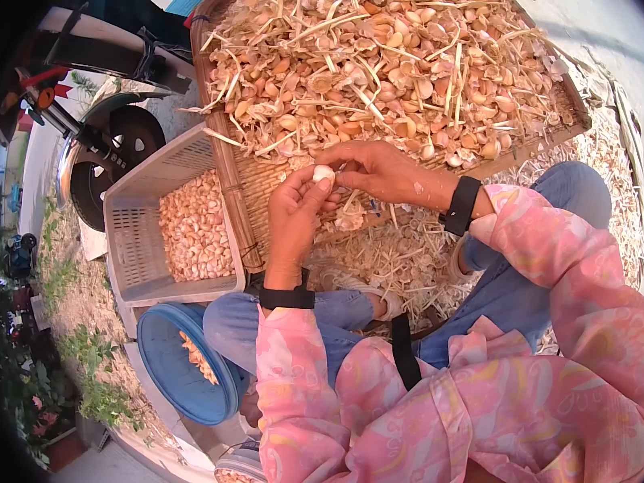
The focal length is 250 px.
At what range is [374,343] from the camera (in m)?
0.369

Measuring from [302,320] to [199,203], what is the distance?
57.8 cm

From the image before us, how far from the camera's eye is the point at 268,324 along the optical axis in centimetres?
26.5

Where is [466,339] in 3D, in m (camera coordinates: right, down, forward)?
(0.177, 0.123, 0.252)

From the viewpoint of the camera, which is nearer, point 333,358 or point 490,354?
point 490,354

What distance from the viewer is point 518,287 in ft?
0.813

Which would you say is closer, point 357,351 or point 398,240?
point 357,351

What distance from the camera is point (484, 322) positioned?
27.4cm

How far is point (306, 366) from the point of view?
0.910 feet

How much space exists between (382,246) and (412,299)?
163mm

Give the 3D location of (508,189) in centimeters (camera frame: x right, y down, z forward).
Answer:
(19.6, -5.8, 20.3)

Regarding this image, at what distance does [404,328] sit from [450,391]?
19.2 cm

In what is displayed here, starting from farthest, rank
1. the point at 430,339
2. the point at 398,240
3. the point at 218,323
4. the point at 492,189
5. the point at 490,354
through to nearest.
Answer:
1. the point at 398,240
2. the point at 218,323
3. the point at 430,339
4. the point at 490,354
5. the point at 492,189

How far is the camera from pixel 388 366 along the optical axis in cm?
32.0

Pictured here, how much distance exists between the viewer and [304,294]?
0.932 feet

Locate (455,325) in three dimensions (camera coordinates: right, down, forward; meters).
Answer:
(0.195, 0.124, 0.310)

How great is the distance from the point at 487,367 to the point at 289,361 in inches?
8.81

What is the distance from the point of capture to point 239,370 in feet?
1.471

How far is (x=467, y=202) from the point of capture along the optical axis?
0.215m

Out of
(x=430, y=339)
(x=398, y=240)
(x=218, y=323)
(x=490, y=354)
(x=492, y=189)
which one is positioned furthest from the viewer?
(x=398, y=240)

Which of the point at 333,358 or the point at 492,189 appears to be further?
the point at 333,358

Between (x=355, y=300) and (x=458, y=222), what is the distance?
35.1cm

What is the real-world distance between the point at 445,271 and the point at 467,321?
302 millimetres
